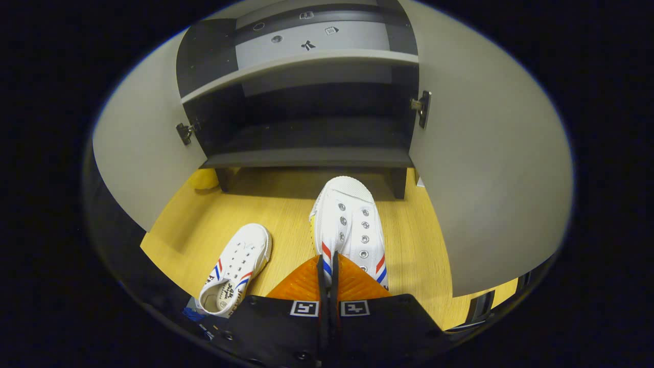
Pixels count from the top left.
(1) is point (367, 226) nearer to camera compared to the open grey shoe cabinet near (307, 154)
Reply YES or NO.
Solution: YES
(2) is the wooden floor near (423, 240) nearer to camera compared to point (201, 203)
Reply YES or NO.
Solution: YES
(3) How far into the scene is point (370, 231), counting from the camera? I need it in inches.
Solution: 6.2in
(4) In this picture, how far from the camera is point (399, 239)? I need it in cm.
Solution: 25.9cm
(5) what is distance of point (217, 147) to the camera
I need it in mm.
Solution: 361mm
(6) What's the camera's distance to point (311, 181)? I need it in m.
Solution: 0.404m
